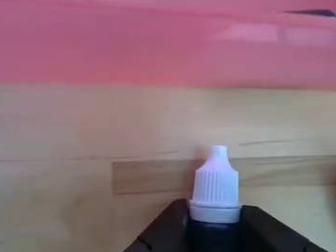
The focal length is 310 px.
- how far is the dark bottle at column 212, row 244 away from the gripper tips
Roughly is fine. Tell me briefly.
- Estimated at 0.02 metres.
